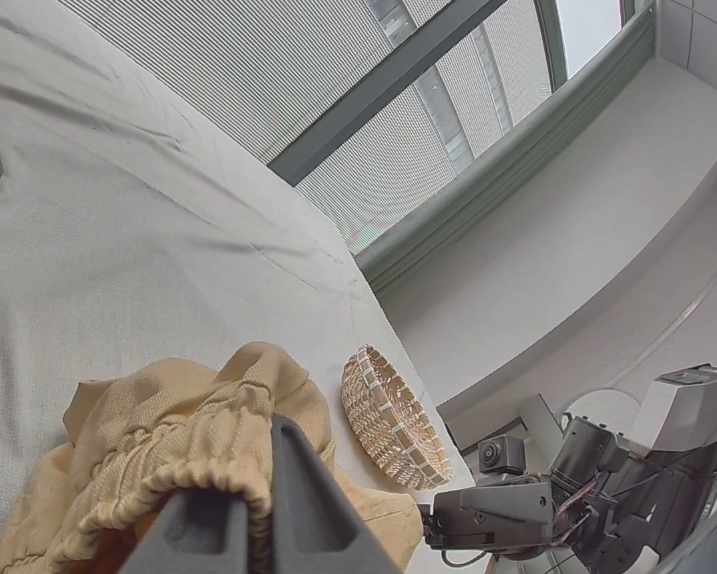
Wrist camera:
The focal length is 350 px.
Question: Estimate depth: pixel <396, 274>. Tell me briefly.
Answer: The depth is 7.0 feet.

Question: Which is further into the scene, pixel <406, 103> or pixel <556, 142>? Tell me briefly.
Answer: That's pixel <556, 142>.

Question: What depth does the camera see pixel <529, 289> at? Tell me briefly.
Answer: It's 6.4 feet away.

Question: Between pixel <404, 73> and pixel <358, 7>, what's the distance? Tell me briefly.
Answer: 1.1 feet or so.

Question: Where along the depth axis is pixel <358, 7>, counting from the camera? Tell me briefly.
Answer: That's 3.6 feet.

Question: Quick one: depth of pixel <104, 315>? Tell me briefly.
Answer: Somewhere near 0.9 feet.

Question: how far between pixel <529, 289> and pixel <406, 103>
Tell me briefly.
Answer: ~3.9 feet

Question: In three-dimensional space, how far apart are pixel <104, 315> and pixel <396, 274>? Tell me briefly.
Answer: It's about 6.3 feet.

